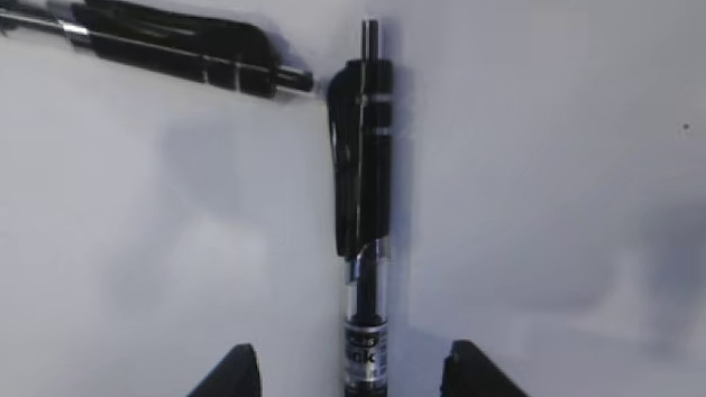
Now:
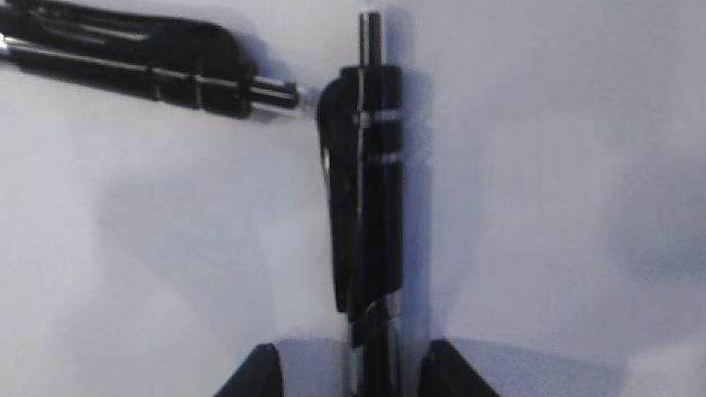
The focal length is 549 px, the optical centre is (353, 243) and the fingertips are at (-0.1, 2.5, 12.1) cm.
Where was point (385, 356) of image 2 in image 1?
[374, 288]
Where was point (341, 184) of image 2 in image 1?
[344, 152]
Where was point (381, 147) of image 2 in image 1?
[376, 122]
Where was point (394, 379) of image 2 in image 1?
[381, 308]
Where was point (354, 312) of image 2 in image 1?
[350, 254]
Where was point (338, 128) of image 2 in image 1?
[343, 107]
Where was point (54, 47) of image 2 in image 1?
[125, 37]
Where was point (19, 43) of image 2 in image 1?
[98, 32]
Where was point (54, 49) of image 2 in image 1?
[129, 38]
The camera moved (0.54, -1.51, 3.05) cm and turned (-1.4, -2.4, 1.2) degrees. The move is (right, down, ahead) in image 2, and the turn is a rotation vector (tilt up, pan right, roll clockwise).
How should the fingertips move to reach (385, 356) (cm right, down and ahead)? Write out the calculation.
Match in image 1: (374, 288)
Lens distortion: small
Corrected for the turn = (374, 288) rotated by (1.4, 2.4, -1.2) degrees = (398, 274)
Parallax in y = 274 - 356 = -82 px
Pixels from centre = 274 - 243 = 31 px
Depth = (focal length * move down - pixels from centre * move ahead) / parallax = (549 * (-1.51) - 31 * 3.05) / (-82) = (-828.99 - 94.55) / (-82) = -923.54 / (-82) = 11.3 cm
Right of the camera = (x - centre x) * depth / focal length = (385 - 353) * 11.3 / 549 = 0.7 cm
Down from the camera = (y - centre y) * depth / focal length = (356 - 243) * 11.3 / 549 = 2.3 cm
From the fingertips = (right, down, depth) - fingertips = (0.7, 2.3, 11.3) - (-0.1, 2.5, 12.1) = (0.8, -0.2, -0.8) cm
Would closing now pinch that exact spot? yes
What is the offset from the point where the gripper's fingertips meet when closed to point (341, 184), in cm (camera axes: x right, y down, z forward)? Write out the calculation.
Match in image 1: (344, 152)
Lens distortion: small
Corrected for the turn = (344, 152) rotated by (1.4, 2.4, -1.2) degrees = (365, 138)
Parallax in y = 138 - 184 = -46 px
Pixels from centre = 138 - 243 = -105 px
Depth = (focal length * move down - pixels from centre * move ahead) / parallax = (549 * (-1.51) - (-105) * 3.05) / (-46) = (-828.99 - (-320.25)) / (-46) = -508.74 / (-46) = 11.1 cm
Right of the camera = (x - centre x) * depth / focal length = (341 - 353) * 11.1 / 549 = -0.2 cm
Down from the camera = (y - centre y) * depth / focal length = (184 - 243) * 11.1 / 549 = -1.2 cm
From the fingertips = (right, down, depth) - fingertips = (-0.2, -1.2, 11.1) - (-0.1, 2.5, 12.1) = (-0.1, -3.7, -1.0) cm
Would closing now pinch that exact spot? no
